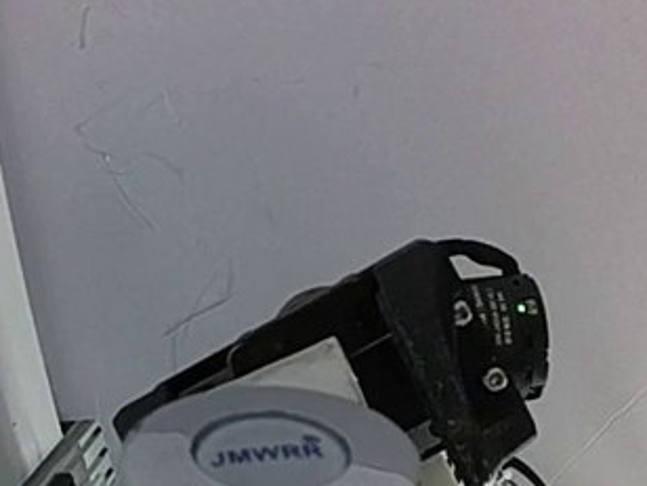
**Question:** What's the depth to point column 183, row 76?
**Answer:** 72.4 centimetres

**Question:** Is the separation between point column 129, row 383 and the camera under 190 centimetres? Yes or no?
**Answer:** yes

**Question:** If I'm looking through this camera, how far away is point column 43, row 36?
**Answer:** 71.9 centimetres

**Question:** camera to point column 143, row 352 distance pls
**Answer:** 78.1 centimetres

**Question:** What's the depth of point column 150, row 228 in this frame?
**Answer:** 75.4 centimetres

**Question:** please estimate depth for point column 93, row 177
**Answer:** 74.6 centimetres

